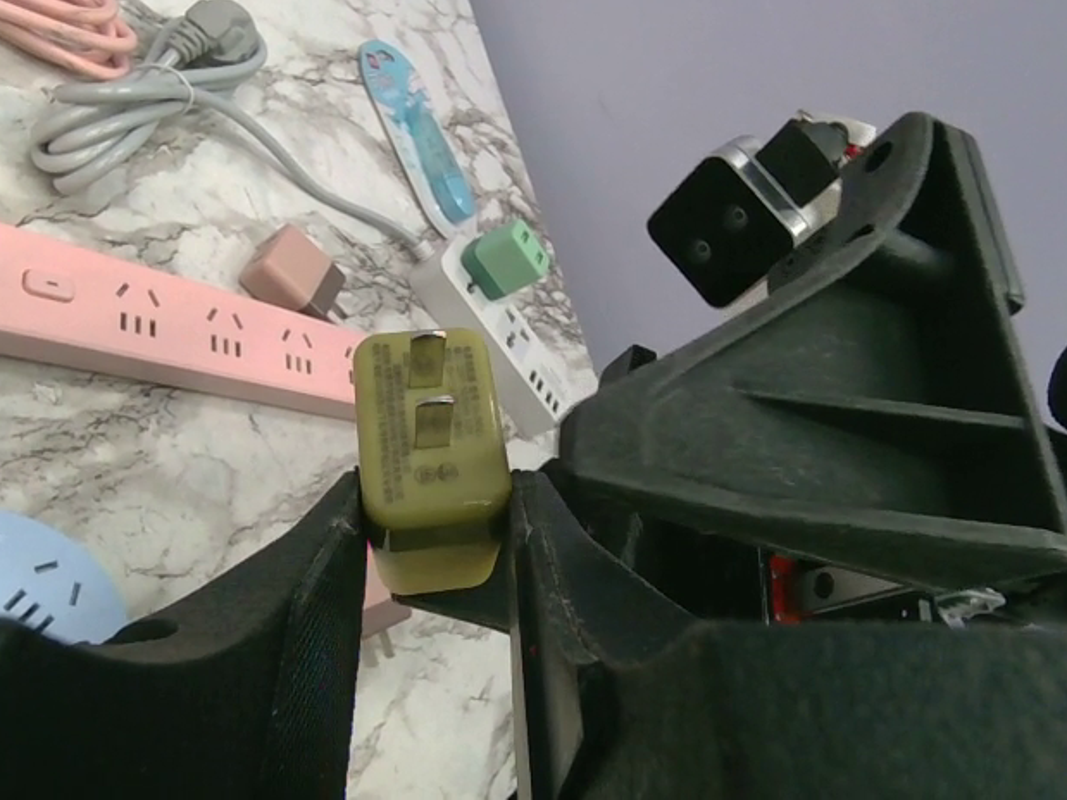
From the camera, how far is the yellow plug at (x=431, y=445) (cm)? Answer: 13.2 cm from the camera.
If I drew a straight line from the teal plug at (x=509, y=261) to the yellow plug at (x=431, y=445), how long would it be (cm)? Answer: My estimate is 38.7 cm.
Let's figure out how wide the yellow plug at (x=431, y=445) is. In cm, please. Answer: 2.5 cm or so.
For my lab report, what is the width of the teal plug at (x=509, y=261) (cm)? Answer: My estimate is 5.2 cm.
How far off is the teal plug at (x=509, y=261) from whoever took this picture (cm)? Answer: About 50.5 cm from the camera.
